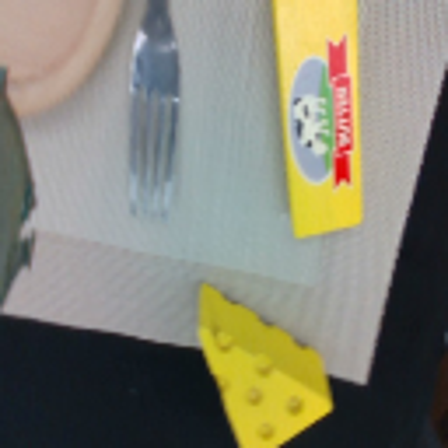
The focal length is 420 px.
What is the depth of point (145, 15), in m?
0.20
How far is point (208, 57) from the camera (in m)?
0.21
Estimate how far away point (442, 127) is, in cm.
22.2
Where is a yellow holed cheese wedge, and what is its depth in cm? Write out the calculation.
Pixel: (271, 386)
Opposite edges: (216, 375), (294, 345)
Size in the image = sqrt((294 - 216)**2 + (375 - 345)**2) = 84 px
True size ~ 4.8 cm
Depth = focal length * true size / size in the image = 420 * 4.8 / 84 = 24.0 cm
